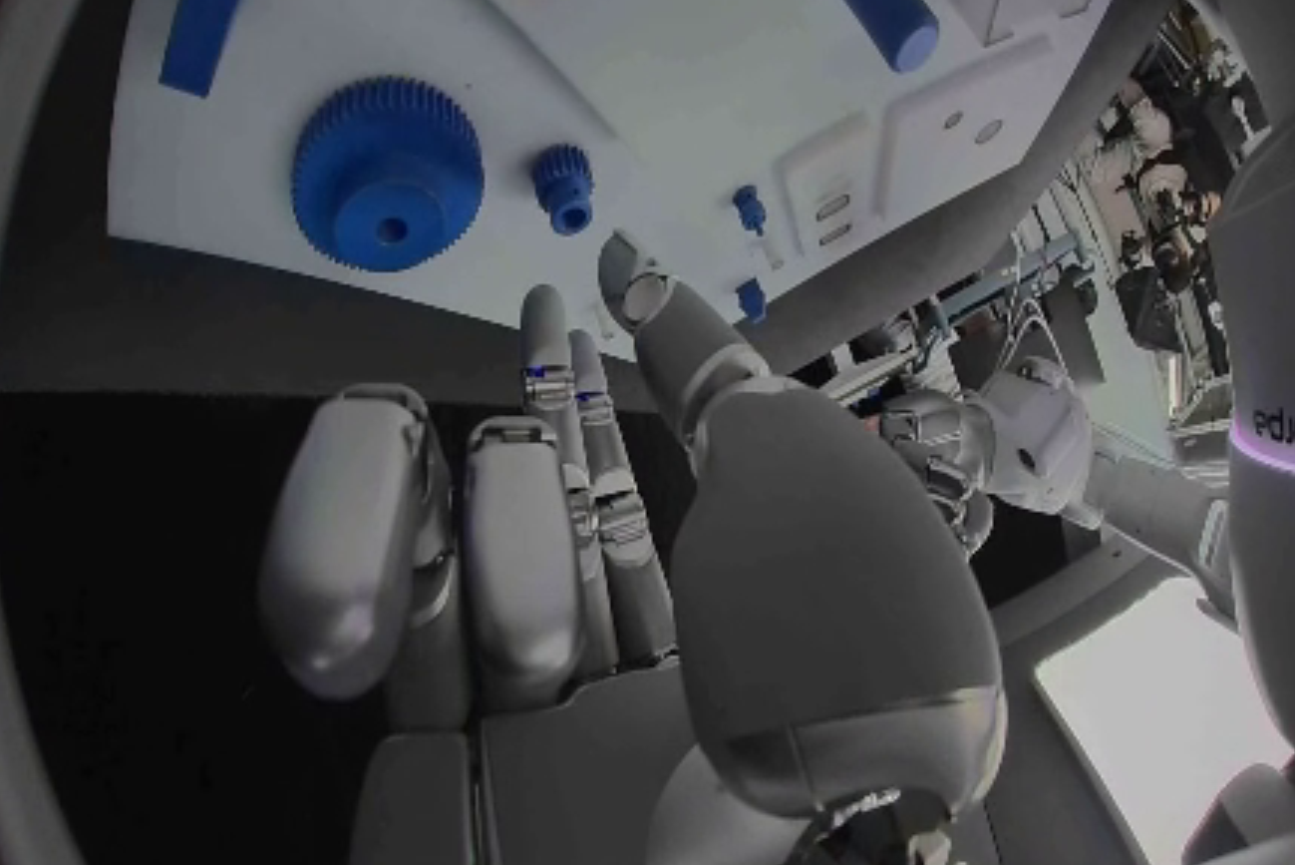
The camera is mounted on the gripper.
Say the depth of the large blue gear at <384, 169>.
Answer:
Approximately 3.0 inches
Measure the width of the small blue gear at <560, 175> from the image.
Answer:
Approximately 0.7 inches
